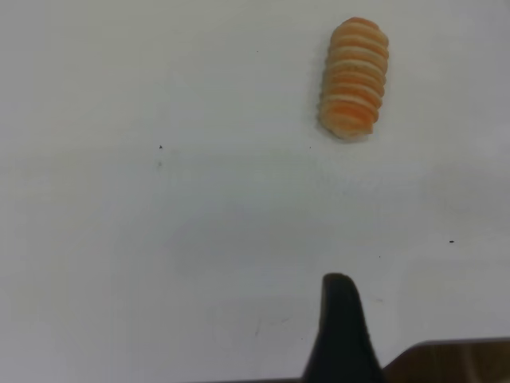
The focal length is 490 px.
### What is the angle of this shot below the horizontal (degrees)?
63

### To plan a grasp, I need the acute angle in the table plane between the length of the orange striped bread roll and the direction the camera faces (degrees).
14

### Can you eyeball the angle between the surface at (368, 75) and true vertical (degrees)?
71

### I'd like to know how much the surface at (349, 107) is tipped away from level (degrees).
14

